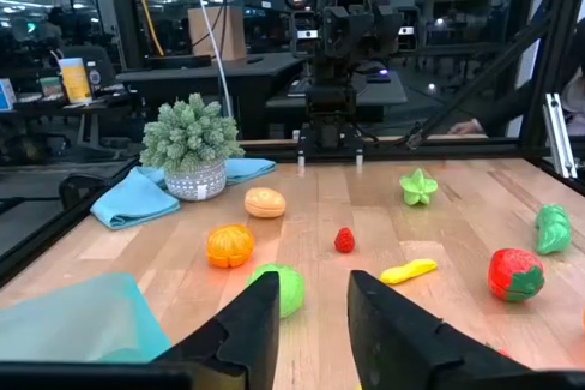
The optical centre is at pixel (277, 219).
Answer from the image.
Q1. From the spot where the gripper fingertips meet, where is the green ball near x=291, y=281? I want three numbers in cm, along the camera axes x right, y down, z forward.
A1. (0.1, 3.3, 21.9)

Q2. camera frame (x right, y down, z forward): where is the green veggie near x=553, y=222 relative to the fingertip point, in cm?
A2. (28.6, -1.6, 30.4)

